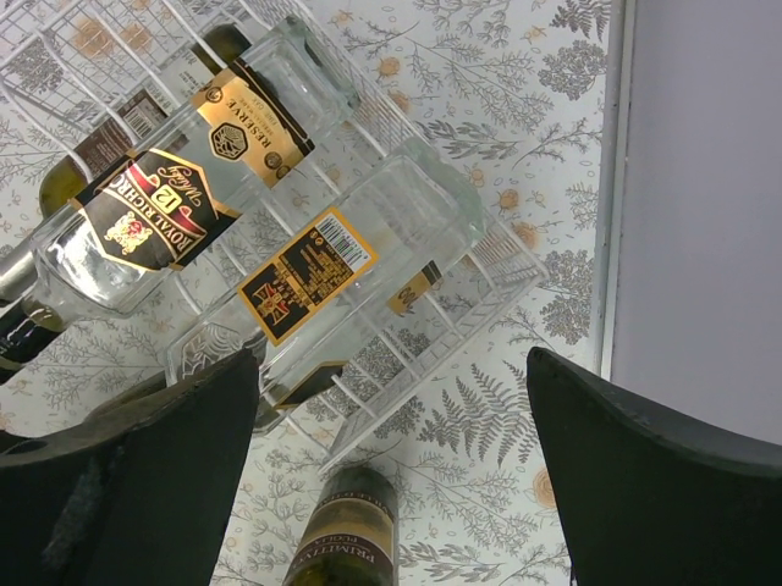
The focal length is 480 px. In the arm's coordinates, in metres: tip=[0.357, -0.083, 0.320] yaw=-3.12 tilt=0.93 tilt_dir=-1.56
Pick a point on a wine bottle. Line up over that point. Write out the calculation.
Wine bottle: at (161, 204)
Going straight down, the gripper lands at: (391, 339)
Offset right in the picture ≈ -0.125 m
Offset up in the picture ≈ 0.078 m
Picture right, in the arm's axes = (cos(yaw), sin(yaw)) = (cos(-3.12), sin(-3.12)) = (-1.000, -0.022)
Picture up, in the arm's axes = (-sin(yaw), cos(yaw)) = (0.022, -1.000)
Move = offset right × picture right + offset up × picture up = -0.125 × (-1.000, -0.022) + 0.078 × (0.022, -1.000) = (0.127, -0.075) m
New position = tip + move = (0.357, -0.083) + (0.127, -0.075) = (0.484, -0.158) m
Distance to move = √(0.127² + (-0.075)²) = 0.147 m
Lined up before moving (within 0.02 m)? 0.147 ≥ 0.02, so no
